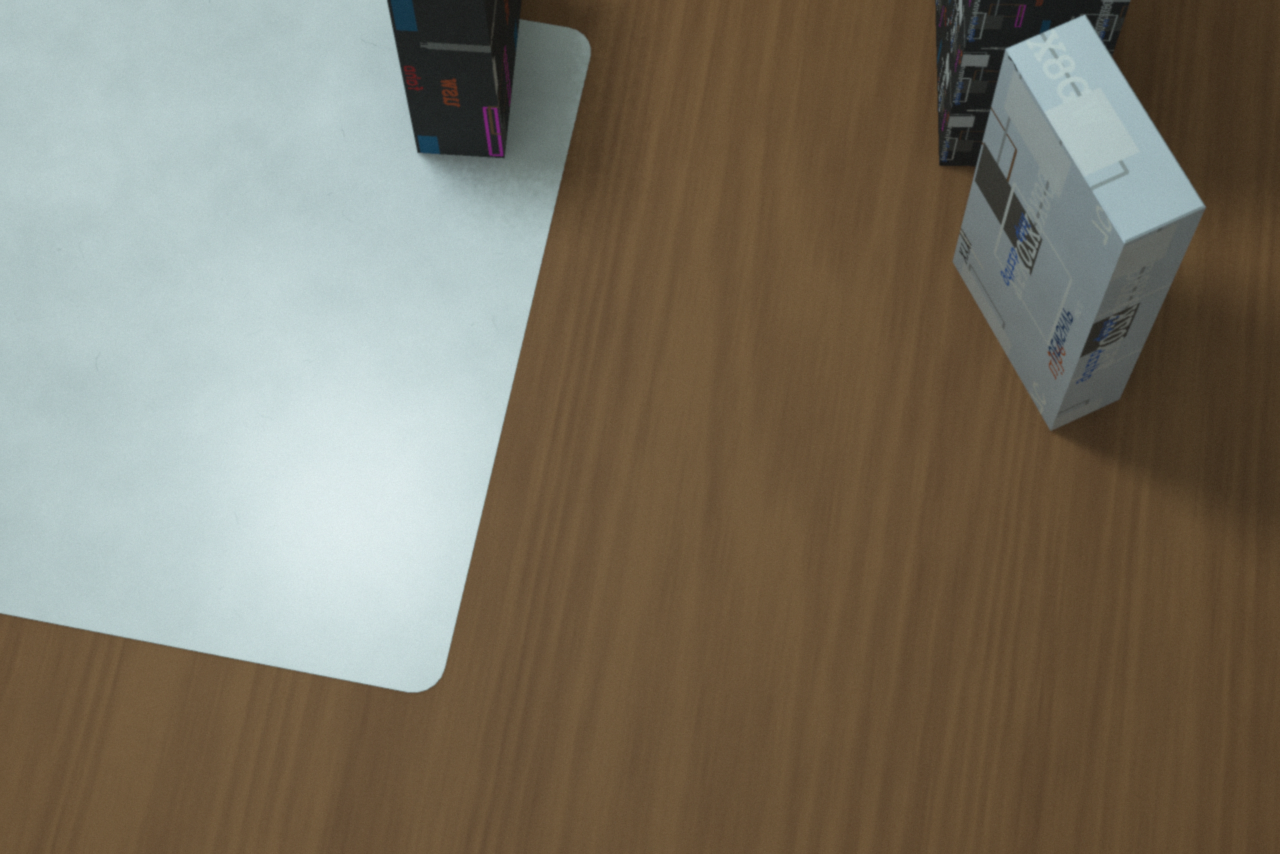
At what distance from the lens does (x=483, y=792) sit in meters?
1.022

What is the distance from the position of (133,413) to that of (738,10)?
0.337 m

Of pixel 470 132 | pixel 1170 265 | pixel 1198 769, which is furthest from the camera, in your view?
pixel 470 132

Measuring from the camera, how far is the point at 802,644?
3.426ft

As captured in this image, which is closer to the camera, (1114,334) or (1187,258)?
(1114,334)

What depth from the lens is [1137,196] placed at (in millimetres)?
910

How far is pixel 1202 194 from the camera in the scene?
3.675 feet

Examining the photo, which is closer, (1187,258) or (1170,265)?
(1170,265)

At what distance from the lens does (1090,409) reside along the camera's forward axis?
107.6 centimetres

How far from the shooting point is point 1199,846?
3.317 feet

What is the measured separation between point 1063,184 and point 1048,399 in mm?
150

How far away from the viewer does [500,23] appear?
1.071 metres

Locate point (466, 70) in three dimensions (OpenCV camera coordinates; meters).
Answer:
(-0.074, -0.152, 1.056)

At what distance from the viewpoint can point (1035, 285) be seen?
1.016 meters

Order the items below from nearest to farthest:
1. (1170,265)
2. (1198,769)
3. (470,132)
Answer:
(1170,265), (1198,769), (470,132)

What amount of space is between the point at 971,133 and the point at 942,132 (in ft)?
0.064

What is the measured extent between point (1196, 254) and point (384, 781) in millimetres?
429

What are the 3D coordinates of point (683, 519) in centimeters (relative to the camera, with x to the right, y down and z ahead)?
(1.9, 4.0, 106.5)

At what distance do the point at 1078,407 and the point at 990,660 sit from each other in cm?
11.7

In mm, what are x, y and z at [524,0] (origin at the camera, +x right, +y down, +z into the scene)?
(-54, -201, 1161)

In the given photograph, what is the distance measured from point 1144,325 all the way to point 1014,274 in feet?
0.203

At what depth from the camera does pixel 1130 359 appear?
3.402 ft
